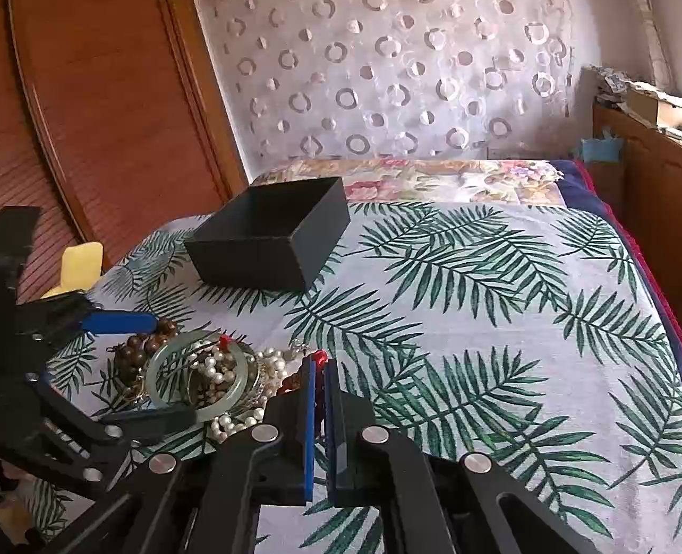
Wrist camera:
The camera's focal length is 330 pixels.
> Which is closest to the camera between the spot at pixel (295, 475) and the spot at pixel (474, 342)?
spot at pixel (295, 475)
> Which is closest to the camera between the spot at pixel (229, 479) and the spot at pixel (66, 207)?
spot at pixel (229, 479)
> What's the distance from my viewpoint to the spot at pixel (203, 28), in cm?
170.5
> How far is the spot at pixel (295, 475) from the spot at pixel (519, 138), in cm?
217.8
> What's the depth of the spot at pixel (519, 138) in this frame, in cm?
169.1
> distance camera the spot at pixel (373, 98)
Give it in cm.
183.8
